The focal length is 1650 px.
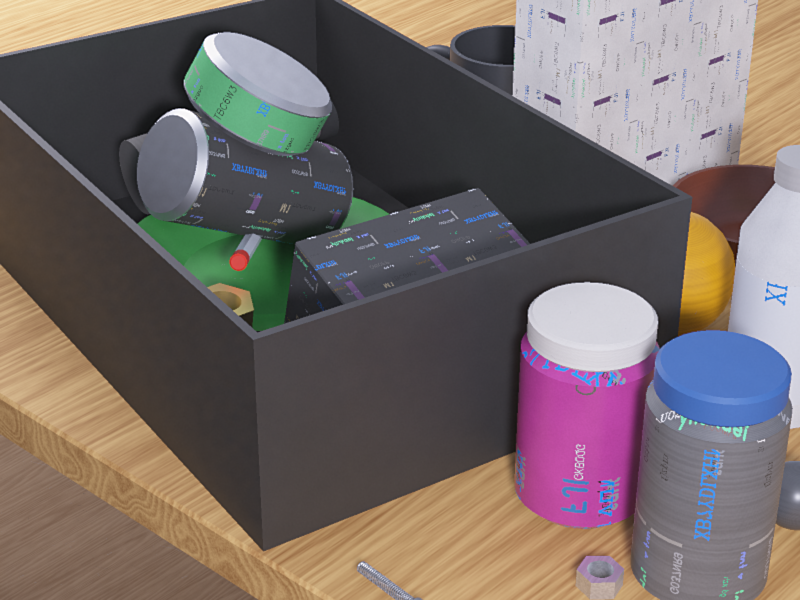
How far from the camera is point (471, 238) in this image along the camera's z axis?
2.967 ft

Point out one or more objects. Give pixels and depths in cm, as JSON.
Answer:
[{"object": "bolt", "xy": [383, 582], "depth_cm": 76.6}, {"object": "jar", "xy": [583, 403], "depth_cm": 76.7}]

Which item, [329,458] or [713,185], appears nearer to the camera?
[329,458]

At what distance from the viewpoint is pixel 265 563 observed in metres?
0.790

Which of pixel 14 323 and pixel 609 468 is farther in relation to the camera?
pixel 14 323

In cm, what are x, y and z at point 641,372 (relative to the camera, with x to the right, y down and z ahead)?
(11.3, 3.4, 76.9)

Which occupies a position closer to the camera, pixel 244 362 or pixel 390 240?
pixel 244 362

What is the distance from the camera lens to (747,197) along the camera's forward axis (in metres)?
1.093

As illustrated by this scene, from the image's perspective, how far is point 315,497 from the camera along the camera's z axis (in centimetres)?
79.9

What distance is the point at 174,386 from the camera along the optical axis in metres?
0.835

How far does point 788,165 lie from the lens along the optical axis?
0.828 metres

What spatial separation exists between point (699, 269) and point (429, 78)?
222 mm

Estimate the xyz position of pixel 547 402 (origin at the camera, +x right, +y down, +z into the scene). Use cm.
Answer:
(6.9, 4.8, 77.6)

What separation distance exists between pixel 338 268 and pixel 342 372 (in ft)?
0.361

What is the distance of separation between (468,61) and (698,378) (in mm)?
444

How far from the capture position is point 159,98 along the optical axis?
1.094 m

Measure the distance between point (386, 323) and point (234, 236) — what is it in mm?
303

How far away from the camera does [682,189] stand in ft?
3.519
